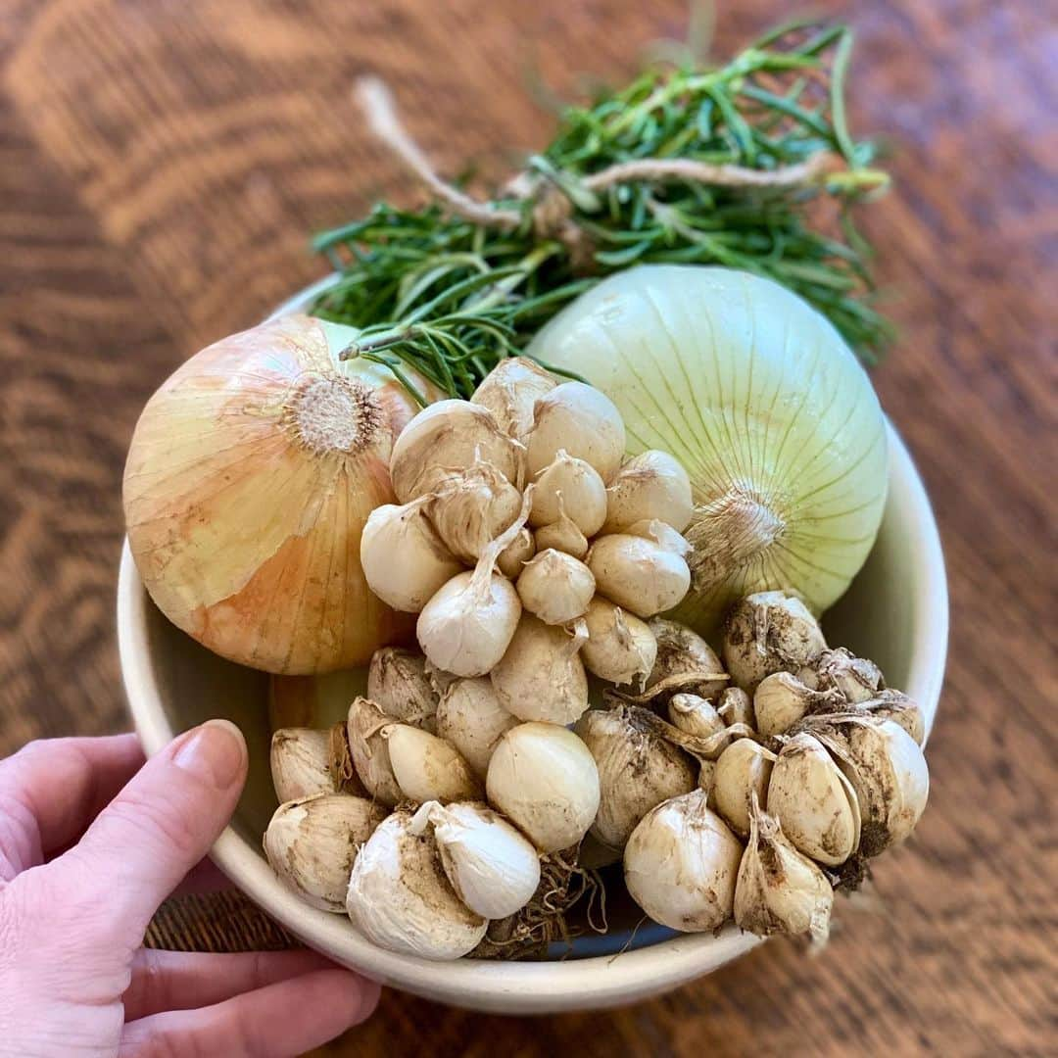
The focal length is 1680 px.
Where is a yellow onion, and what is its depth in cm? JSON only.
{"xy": [738, 423], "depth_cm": 40.6}
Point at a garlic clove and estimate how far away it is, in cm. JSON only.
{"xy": [408, 896], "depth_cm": 34.7}
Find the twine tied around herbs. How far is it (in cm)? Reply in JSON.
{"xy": [565, 186], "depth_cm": 47.4}
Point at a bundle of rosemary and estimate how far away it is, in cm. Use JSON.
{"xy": [621, 212], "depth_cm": 49.5}
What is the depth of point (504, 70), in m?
0.62
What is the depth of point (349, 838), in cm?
35.9
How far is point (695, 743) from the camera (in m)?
0.36
